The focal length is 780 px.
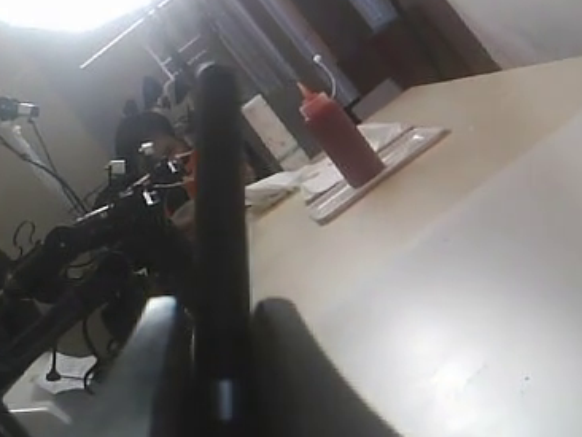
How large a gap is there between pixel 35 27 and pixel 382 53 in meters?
1.309

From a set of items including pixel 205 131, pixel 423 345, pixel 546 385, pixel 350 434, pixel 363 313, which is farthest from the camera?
pixel 363 313

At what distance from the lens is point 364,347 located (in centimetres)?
67.7

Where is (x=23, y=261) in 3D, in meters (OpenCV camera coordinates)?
(-0.411, 0.067, 1.183)

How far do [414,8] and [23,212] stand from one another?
1.698 metres

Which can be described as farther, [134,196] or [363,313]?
[134,196]

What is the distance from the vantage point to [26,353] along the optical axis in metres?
1.186

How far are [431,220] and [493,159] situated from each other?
115mm

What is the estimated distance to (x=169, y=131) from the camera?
7.136ft

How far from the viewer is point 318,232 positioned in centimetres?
123.9

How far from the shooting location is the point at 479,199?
82.9 centimetres

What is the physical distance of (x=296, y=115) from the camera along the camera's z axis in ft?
7.228

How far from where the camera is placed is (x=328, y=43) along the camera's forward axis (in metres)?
3.730

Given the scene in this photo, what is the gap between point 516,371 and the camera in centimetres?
48.5

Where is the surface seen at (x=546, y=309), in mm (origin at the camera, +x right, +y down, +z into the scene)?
(157, 55, 524)

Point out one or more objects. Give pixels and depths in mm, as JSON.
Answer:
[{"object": "brush", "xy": [220, 186], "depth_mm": 116}]

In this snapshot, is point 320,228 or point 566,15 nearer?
point 320,228

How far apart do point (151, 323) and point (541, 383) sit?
0.386 m
